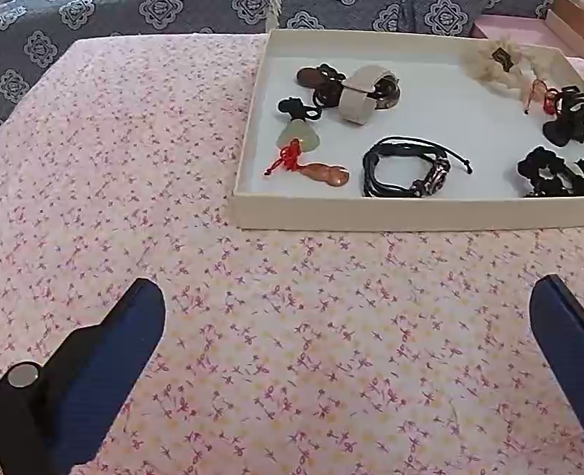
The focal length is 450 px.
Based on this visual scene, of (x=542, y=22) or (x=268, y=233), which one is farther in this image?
(x=542, y=22)

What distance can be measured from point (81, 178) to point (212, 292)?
0.529 feet

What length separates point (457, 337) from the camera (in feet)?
0.812

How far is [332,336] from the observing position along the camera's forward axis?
0.830 ft

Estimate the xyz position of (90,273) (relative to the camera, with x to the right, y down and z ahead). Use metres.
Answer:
(-0.136, 0.028, 0.280)

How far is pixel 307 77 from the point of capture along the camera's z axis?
40.3 centimetres

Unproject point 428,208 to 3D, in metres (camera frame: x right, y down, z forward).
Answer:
(0.087, -0.017, 0.278)

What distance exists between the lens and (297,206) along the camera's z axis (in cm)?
28.1

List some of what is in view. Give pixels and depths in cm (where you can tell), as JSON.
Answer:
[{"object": "shallow cream rectangular tray", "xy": [438, 212], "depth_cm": 28.0}, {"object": "black bead bracelet", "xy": [558, 173]}, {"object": "black cord bracelet", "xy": [409, 167]}]

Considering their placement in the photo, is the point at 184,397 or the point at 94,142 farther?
the point at 94,142

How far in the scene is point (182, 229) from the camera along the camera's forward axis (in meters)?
0.303

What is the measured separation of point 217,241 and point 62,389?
8.90 inches

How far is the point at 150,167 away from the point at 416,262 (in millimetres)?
216

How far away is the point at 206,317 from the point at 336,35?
1.033ft

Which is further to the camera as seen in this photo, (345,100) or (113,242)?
(345,100)

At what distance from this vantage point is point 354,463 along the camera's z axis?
20.5 centimetres

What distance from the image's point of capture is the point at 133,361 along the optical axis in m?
0.099

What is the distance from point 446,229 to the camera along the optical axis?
0.294m
